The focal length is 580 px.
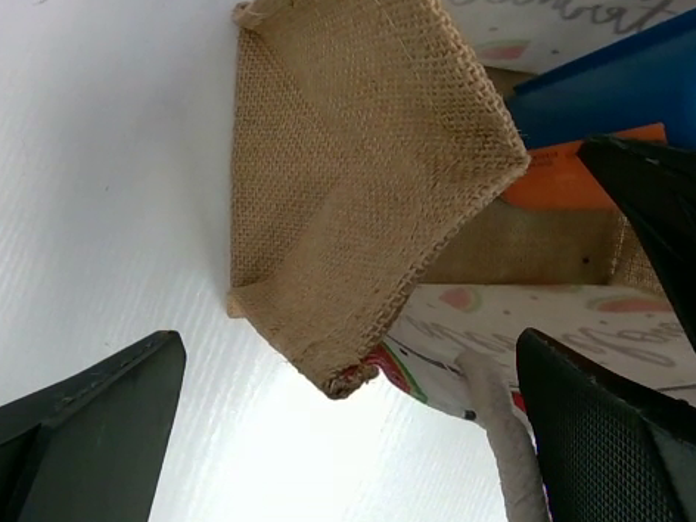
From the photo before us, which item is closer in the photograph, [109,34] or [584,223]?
[109,34]

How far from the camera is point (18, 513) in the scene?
2.97 inches

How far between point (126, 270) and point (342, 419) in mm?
129

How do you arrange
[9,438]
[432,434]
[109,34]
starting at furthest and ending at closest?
[432,434] > [109,34] > [9,438]

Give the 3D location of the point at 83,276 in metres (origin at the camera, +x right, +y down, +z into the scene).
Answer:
(-0.115, 0.007, 0.247)

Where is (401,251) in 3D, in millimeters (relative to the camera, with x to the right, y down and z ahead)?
(13, -2, 139)

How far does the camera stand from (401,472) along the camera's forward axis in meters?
0.308

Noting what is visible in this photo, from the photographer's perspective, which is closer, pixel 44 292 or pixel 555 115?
pixel 555 115

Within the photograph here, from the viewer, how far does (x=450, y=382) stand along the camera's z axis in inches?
6.06

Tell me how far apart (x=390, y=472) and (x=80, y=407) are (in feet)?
0.787

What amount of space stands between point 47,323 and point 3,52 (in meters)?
0.113

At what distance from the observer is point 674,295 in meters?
0.176

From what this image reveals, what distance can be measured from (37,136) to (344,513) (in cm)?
23.3

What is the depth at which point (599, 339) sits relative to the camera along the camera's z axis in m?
0.225

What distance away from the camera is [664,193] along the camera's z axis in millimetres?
162

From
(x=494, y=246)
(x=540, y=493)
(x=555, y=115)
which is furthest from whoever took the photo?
(x=494, y=246)

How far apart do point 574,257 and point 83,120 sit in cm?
24.4

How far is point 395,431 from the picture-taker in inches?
11.97

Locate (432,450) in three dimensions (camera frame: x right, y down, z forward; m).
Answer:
(0.046, 0.103, 0.313)

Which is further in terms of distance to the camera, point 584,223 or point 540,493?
point 584,223

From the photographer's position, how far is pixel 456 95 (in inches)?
5.19

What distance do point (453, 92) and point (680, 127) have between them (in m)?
0.070

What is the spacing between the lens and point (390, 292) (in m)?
0.133
